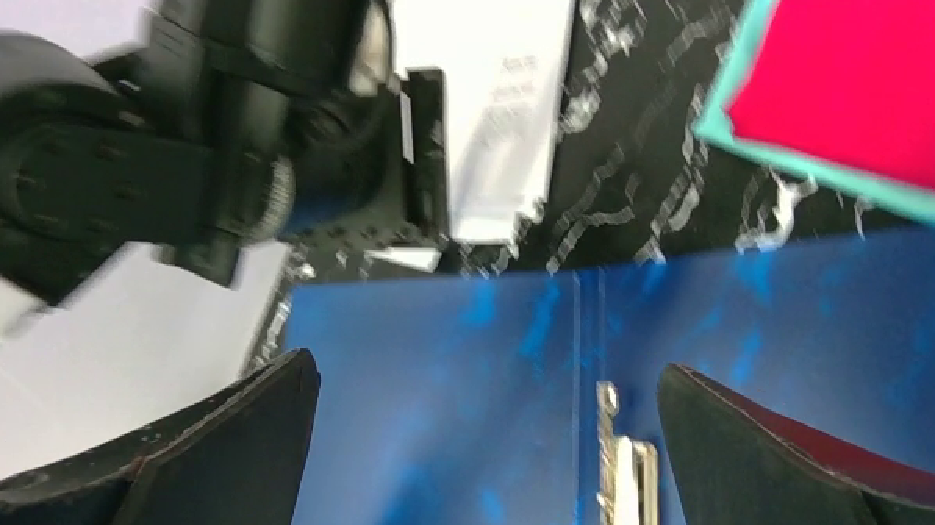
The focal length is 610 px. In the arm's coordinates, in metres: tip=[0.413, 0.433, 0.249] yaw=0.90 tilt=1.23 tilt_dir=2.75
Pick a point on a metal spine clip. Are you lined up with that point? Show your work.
Metal spine clip: pixel (629, 463)
Spot straight below the gripper: (742, 423)
Offset right in the picture ≈ -0.054 m
Offset up in the picture ≈ -0.020 m
Picture right, in the arm's axes = (cos(yaw), sin(yaw)) = (cos(0.90), sin(0.90)) = (0.622, 0.783)
Picture up, in the arm's axes = (-sin(yaw), cos(yaw)) = (-0.783, 0.622)
Move = offset right · picture right + offset up · picture up = -0.054 · (0.622, 0.783) + (-0.020) · (-0.783, 0.622) = (-0.018, -0.055) m
New position = tip + move = (0.413, 0.433) + (-0.018, -0.055) = (0.395, 0.378) m
Length of the move = √((-0.018)² + (-0.055)²) = 0.058 m
Lined up (within 0.02 m)? 0.058 ≥ 0.02, so no
